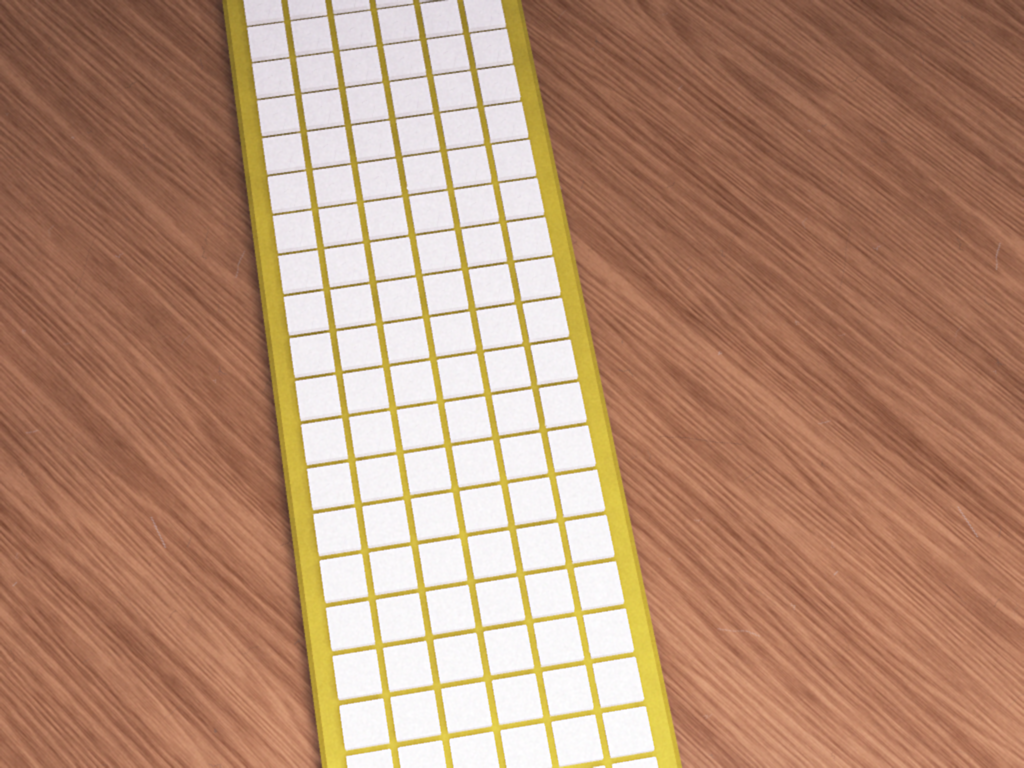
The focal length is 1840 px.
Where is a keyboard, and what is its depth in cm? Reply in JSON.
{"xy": [438, 395], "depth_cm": 73.4}
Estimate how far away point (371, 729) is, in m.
0.676
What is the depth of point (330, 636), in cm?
69.0
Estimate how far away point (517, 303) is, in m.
0.751
